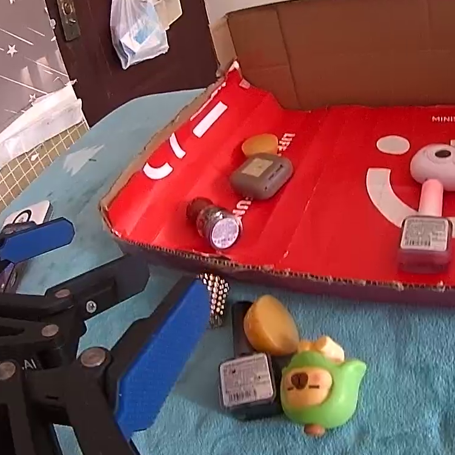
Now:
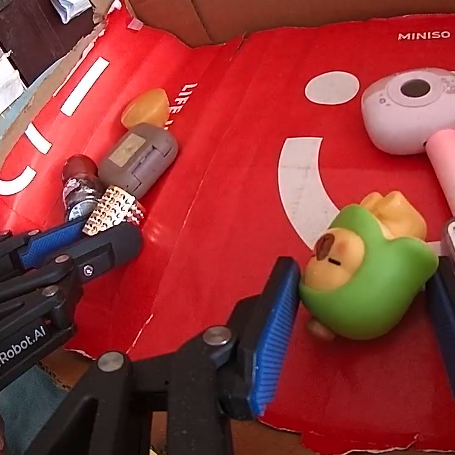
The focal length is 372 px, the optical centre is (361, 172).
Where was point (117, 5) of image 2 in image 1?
[236, 66]
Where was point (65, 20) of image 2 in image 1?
[125, 66]
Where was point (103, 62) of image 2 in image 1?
[223, 106]
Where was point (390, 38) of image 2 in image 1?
[427, 119]
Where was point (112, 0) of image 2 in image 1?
[232, 62]
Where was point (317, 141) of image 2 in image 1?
[387, 172]
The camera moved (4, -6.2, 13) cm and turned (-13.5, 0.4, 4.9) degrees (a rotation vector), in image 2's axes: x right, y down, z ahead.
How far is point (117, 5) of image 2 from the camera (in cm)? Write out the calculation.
Match in image 1: (236, 66)
Lens distortion: too large to triangulate
Depth by eye ≈ 24.1 cm
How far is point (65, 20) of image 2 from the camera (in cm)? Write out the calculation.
Match in image 1: (125, 66)
Lens distortion: too large to triangulate
Depth by eye ≈ 71.8 cm
